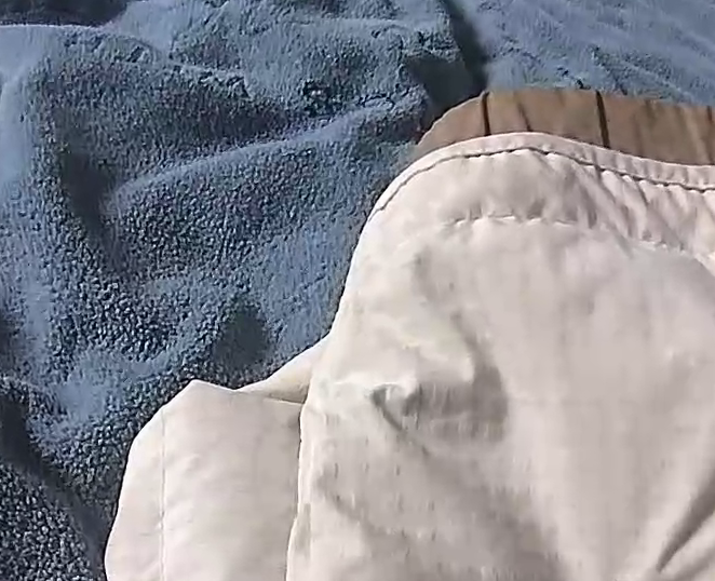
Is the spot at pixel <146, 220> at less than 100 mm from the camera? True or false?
False.
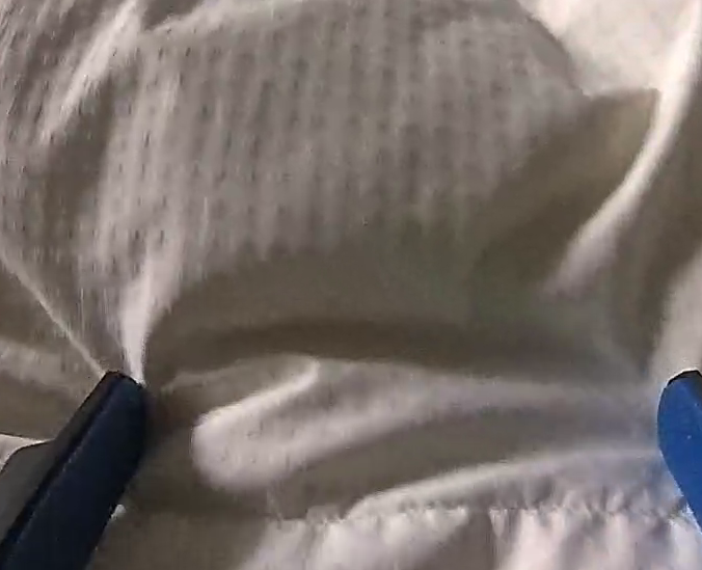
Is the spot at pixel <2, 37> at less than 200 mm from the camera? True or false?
True.
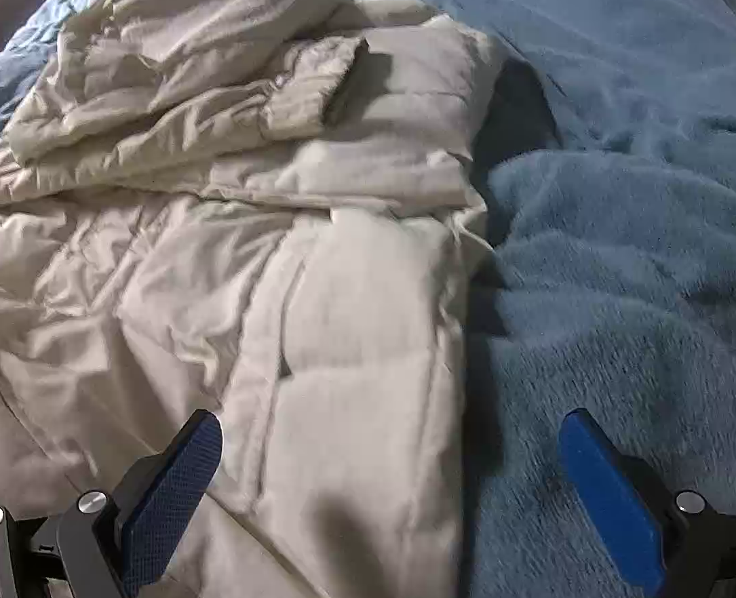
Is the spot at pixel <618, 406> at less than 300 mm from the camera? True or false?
True.
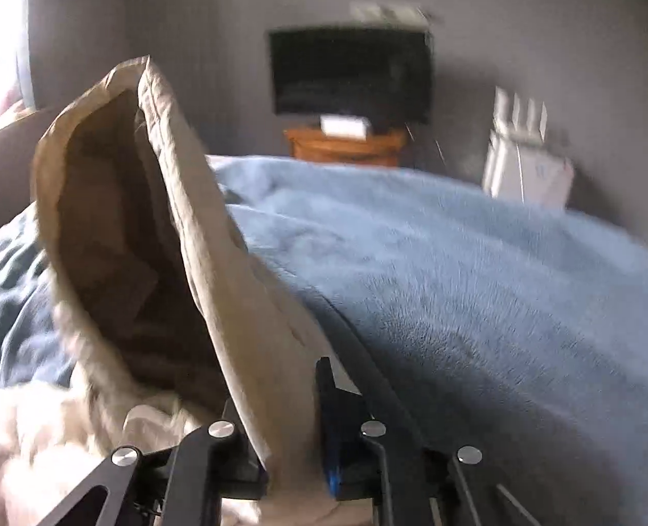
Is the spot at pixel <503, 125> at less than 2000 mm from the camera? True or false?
True.
